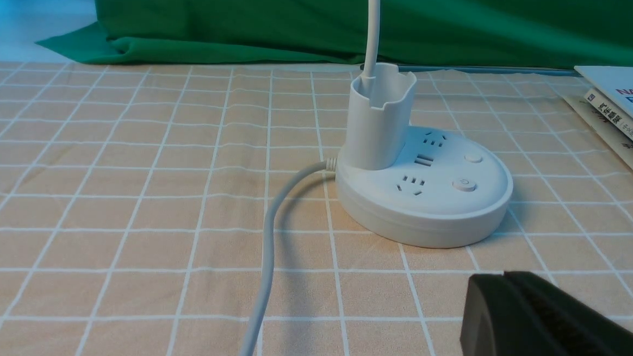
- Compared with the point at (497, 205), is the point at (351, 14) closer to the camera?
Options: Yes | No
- No
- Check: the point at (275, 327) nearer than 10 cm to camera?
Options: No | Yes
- No
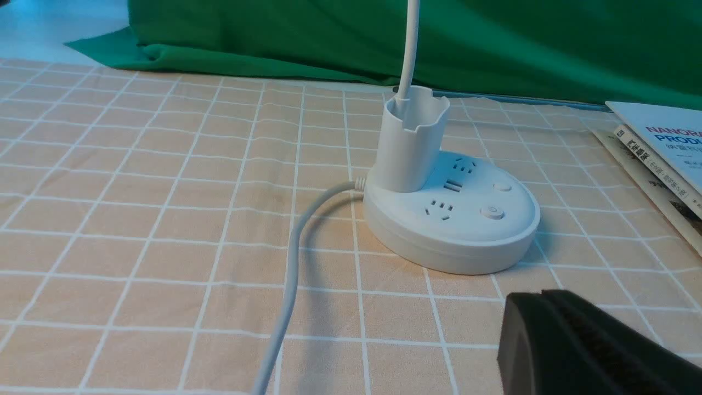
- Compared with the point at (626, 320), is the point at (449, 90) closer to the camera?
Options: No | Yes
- No
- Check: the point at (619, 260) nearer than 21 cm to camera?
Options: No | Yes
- No
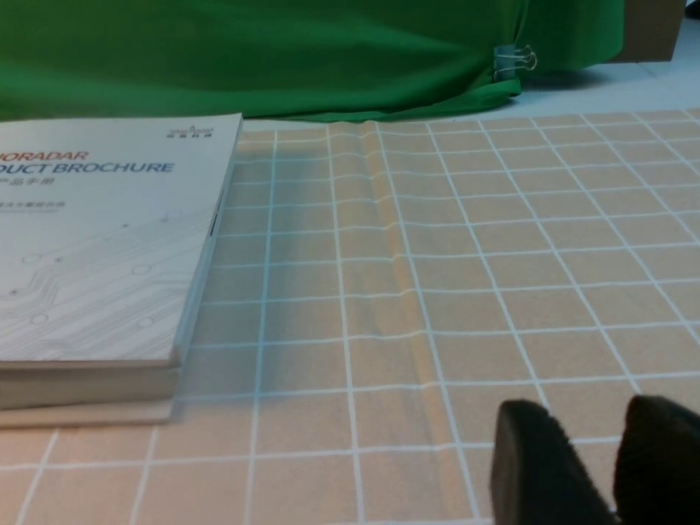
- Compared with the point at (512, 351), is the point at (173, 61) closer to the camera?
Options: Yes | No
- No
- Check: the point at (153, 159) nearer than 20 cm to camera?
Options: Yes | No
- No
